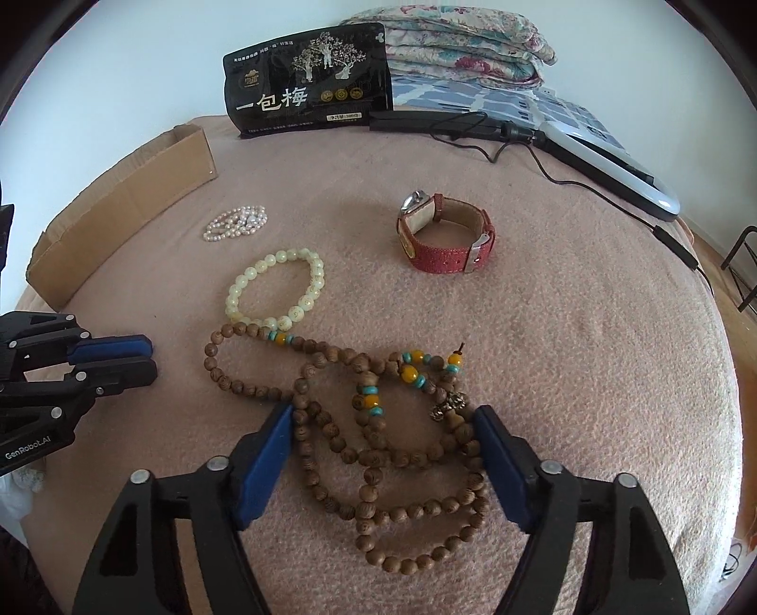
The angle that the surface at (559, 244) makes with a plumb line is 90°.
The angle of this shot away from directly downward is 38°.
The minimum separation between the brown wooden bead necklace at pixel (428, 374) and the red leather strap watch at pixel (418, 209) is 2.0 in.
